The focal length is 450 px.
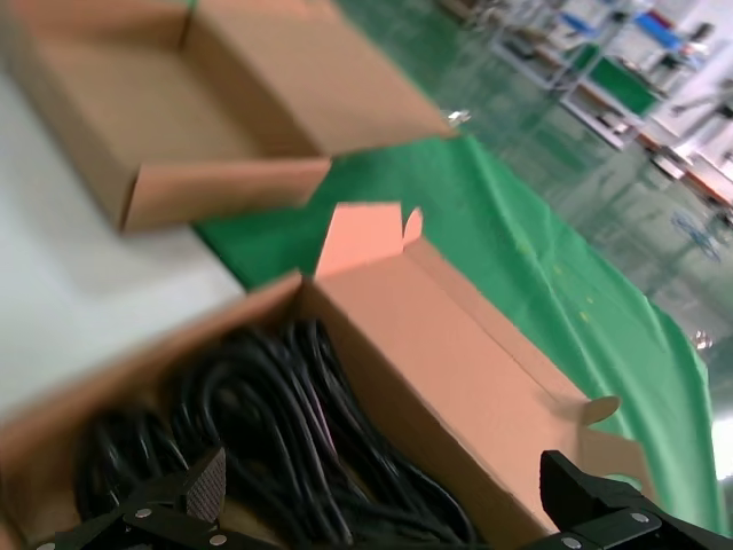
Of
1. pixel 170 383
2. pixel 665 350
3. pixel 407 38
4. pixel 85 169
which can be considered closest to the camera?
pixel 170 383

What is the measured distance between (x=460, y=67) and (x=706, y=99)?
8.386 feet

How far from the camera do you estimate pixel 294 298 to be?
12.00 inches

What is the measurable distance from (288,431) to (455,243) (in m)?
0.35

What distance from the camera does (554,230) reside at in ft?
2.32

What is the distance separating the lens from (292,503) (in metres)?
0.22

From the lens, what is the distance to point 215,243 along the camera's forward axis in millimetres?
337

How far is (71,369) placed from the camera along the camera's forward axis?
0.764ft

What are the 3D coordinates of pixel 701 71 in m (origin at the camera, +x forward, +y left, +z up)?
(4.017, -3.014, 1.857)

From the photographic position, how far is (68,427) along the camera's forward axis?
19.2 centimetres

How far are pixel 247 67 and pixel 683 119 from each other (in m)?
5.29

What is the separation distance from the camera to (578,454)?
1.164 ft

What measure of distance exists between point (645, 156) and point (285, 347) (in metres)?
5.67

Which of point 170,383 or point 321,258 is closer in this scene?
point 170,383

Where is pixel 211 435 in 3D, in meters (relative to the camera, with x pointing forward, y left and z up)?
(0.221, 0.078, -0.079)

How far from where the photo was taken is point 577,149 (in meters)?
3.86

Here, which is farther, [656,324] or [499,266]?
[656,324]

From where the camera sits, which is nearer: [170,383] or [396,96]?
[170,383]

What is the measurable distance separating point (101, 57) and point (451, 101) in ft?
9.59

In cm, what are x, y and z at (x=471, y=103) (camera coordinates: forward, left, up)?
(320.4, -73.5, 124.0)

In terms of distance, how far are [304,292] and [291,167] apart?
11.6 centimetres

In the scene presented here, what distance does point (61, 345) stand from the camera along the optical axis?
237 millimetres

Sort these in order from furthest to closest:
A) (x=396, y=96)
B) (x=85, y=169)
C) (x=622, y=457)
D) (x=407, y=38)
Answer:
(x=407, y=38)
(x=396, y=96)
(x=622, y=457)
(x=85, y=169)
